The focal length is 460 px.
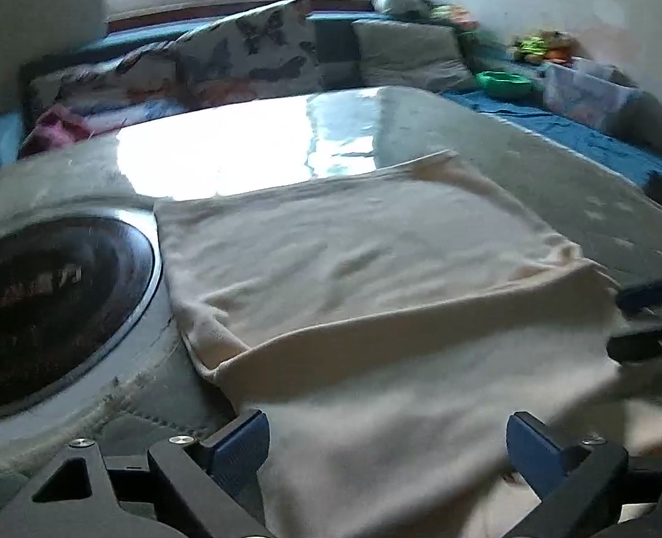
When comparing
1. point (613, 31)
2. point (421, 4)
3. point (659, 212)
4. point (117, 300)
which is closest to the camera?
point (117, 300)

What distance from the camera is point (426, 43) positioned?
2.127m

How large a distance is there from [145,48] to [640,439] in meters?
1.968

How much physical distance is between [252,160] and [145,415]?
0.313 metres

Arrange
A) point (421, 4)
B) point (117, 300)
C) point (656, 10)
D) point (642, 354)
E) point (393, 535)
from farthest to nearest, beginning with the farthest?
point (421, 4) → point (656, 10) → point (117, 300) → point (642, 354) → point (393, 535)

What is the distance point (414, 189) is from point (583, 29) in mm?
2207

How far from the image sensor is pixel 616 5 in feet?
5.319

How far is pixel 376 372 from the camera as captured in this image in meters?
0.207

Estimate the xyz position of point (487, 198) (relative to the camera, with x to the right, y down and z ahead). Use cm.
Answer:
(13.3, -6.2, 37.7)

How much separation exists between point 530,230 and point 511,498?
245mm

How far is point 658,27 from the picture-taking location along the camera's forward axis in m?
1.470

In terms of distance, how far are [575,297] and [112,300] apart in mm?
293

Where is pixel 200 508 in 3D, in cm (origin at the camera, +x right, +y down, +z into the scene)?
(-2.4, 4.2, 7.1)

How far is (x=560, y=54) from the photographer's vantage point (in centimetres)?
193.6

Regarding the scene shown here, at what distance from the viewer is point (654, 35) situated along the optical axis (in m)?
1.505

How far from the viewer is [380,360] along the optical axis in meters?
0.212

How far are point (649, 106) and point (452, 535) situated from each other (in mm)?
2256

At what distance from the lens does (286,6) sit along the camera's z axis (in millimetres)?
1776

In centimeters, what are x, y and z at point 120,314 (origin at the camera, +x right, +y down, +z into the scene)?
(-13.3, 2.6, 26.5)

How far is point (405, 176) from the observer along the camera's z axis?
16.05 inches

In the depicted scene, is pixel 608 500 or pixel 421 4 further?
pixel 421 4

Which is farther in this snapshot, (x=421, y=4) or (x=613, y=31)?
(x=421, y=4)

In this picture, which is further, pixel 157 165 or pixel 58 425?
pixel 157 165
